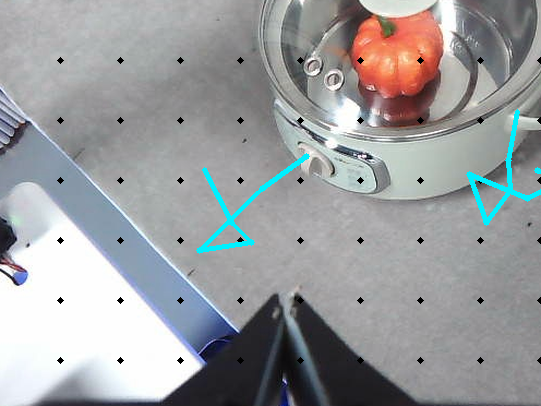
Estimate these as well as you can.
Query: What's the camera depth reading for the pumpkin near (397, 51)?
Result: 41.9 centimetres
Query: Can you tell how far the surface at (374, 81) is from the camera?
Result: 44.0 centimetres
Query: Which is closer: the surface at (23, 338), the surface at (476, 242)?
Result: the surface at (476, 242)
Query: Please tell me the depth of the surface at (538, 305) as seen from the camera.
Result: 41.5 centimetres
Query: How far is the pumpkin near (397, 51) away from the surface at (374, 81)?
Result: 3.2 centimetres
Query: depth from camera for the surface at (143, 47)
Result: 64.7 centimetres
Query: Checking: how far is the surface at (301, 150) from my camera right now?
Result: 42.5 centimetres
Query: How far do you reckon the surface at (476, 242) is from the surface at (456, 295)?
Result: 5.3 centimetres
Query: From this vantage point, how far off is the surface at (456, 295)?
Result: 43.6 centimetres
